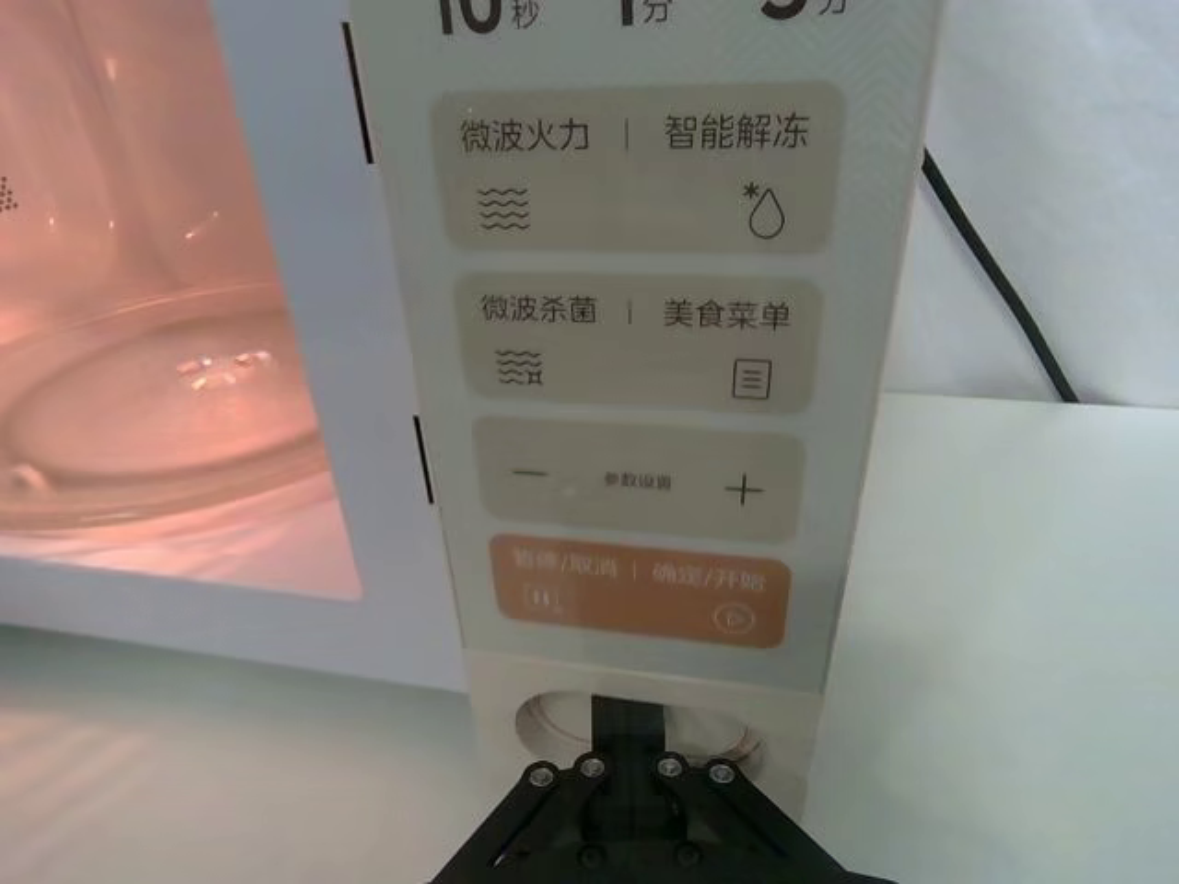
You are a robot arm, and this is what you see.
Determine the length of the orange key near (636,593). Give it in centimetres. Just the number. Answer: 5.9
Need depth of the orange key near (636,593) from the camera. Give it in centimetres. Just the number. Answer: 14.4
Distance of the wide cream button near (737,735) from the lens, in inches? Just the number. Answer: 6.3
